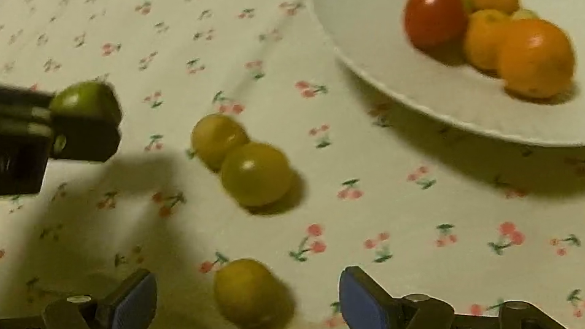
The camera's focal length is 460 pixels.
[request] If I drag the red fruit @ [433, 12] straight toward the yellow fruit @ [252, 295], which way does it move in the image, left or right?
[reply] left
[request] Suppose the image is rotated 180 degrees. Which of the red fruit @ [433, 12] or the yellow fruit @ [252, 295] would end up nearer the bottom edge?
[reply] the red fruit
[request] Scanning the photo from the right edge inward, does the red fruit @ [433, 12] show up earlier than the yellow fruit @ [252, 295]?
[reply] yes
